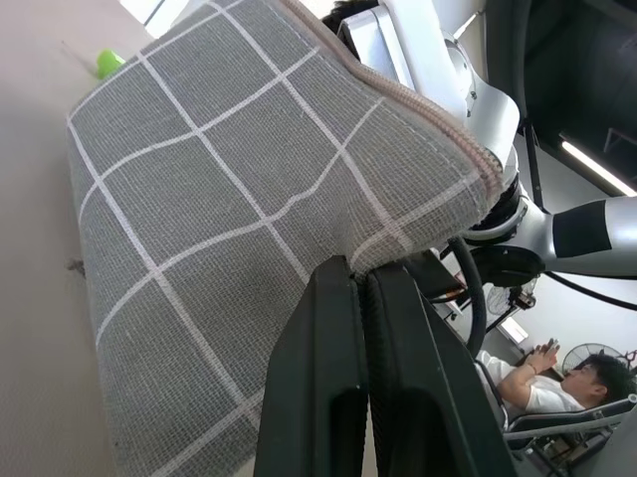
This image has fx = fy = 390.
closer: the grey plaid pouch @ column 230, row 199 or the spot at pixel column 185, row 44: grey plaid pouch @ column 230, row 199
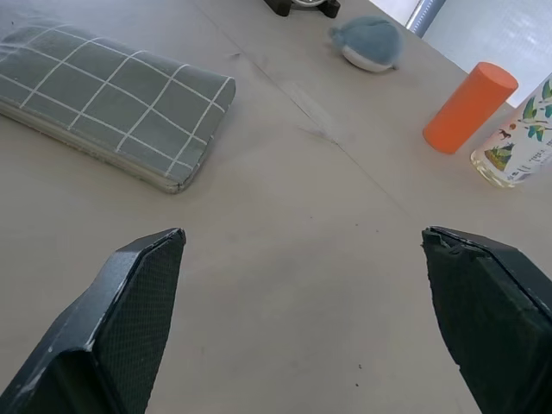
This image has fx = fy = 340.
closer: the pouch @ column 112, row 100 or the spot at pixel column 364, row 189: pouch @ column 112, row 100
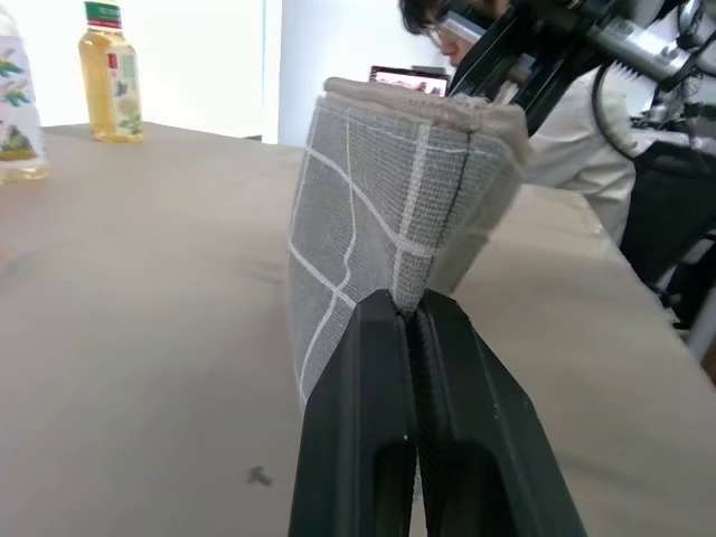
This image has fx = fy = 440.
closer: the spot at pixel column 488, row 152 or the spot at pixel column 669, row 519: spot at pixel column 488, row 152
